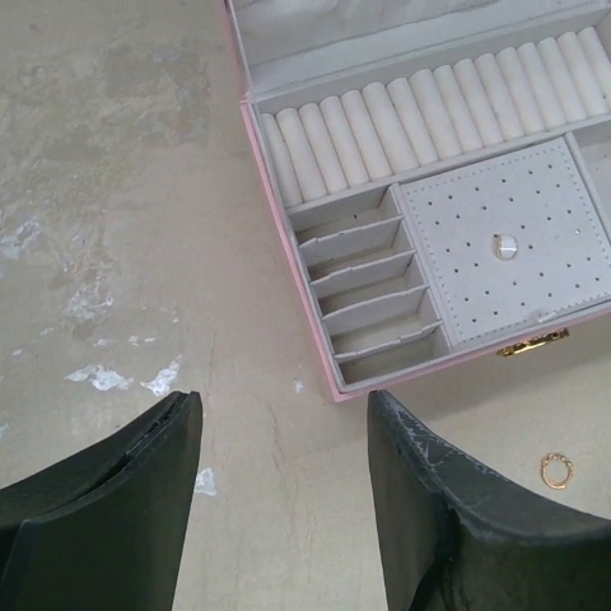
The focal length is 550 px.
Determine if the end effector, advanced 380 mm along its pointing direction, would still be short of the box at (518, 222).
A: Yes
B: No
B
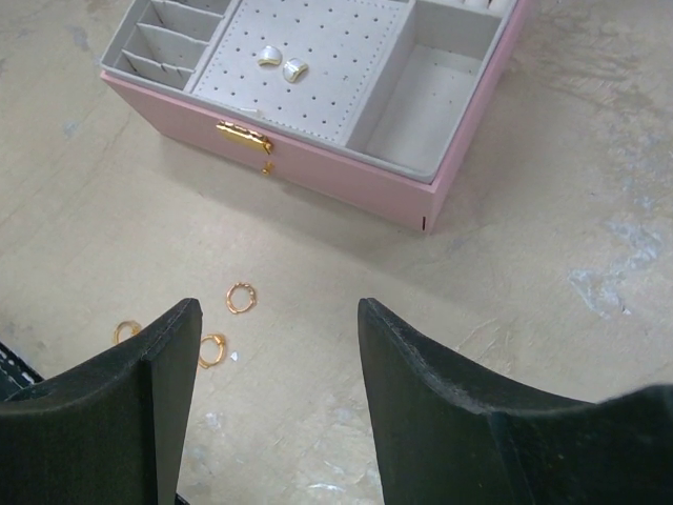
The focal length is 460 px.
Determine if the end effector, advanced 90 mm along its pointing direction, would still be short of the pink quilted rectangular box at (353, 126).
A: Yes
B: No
A
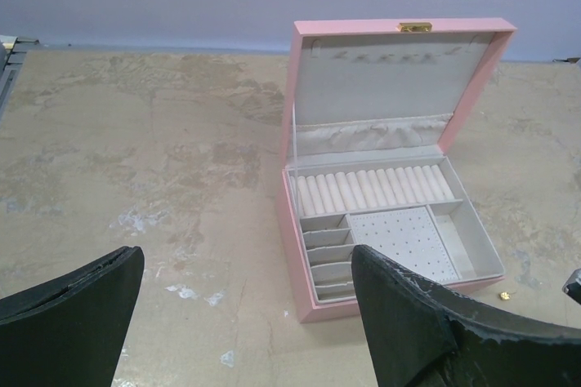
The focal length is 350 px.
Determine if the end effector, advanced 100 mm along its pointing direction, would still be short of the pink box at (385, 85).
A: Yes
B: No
A
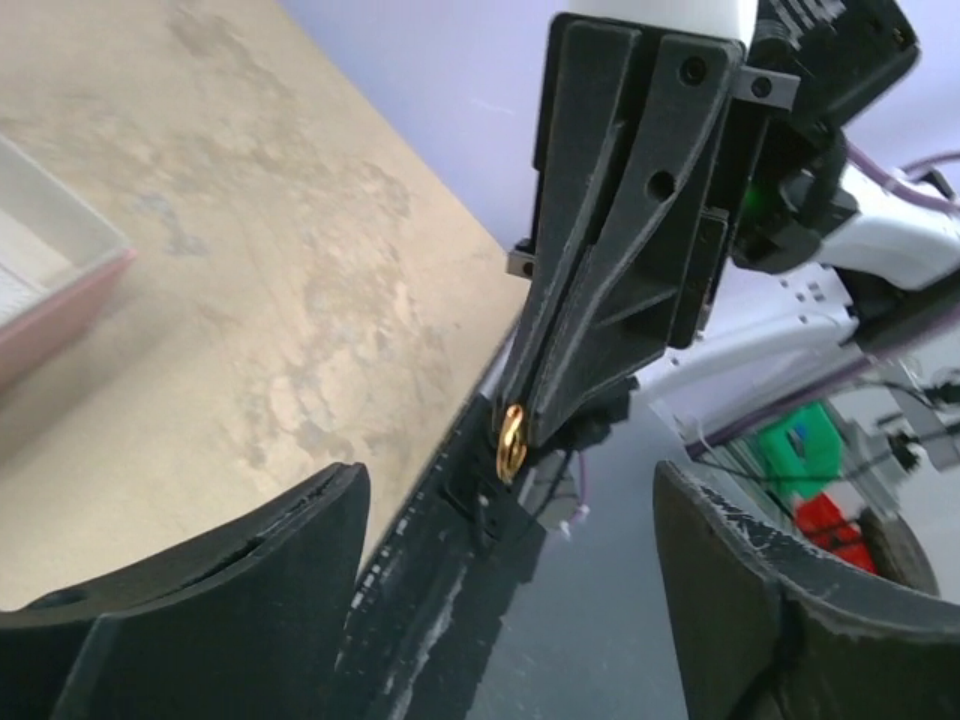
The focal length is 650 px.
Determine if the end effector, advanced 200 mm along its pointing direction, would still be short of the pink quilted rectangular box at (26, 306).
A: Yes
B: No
B
